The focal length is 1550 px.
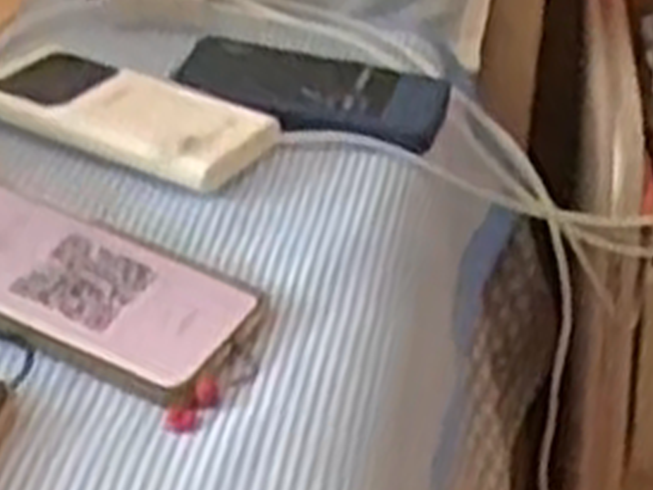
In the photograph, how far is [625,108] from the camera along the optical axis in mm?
1004

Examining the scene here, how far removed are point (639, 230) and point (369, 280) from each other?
0.24 metres

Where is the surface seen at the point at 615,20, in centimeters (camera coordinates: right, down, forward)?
(21.2, -16.5, 112.1)

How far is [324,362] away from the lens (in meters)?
0.68

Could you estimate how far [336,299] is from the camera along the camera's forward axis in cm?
70.9

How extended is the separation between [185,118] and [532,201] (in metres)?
0.21

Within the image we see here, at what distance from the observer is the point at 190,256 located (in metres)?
0.71

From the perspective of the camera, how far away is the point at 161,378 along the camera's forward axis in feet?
2.09

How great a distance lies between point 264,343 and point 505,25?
453mm

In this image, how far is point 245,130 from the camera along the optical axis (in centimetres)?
78.4

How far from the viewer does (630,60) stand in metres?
1.06

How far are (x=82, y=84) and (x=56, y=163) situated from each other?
0.158ft

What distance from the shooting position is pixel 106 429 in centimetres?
62.2

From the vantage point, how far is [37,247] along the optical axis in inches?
27.41

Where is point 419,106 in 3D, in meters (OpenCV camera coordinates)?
(0.051, -0.075, 0.841)

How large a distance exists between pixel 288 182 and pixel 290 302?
0.320ft

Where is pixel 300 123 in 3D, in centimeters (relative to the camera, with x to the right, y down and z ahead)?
(-1.4, -6.4, 81.3)
